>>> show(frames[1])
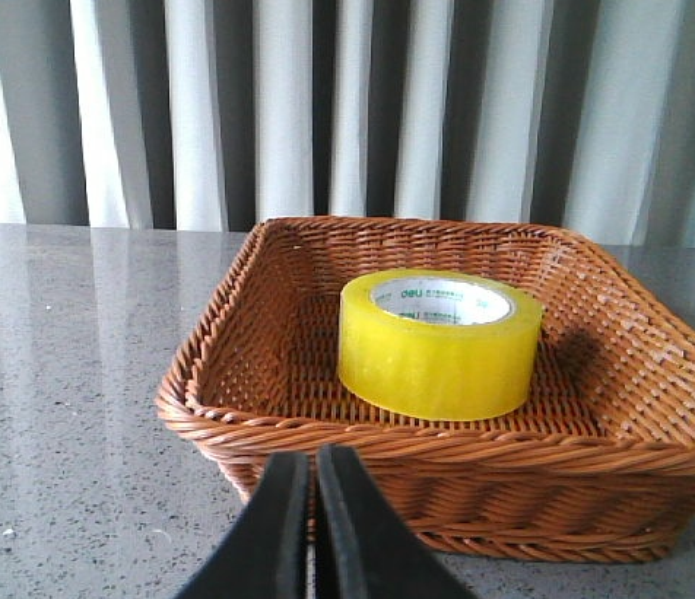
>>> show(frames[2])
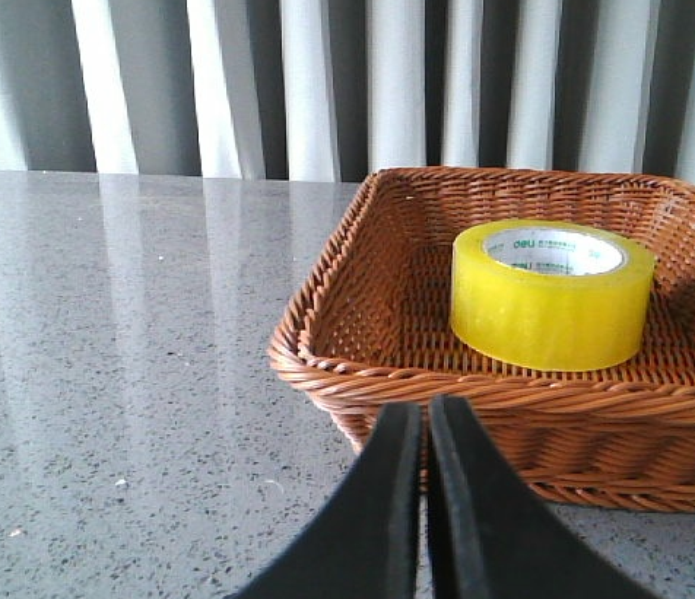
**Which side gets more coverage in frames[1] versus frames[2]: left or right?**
Right

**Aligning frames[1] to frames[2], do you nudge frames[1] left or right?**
Right

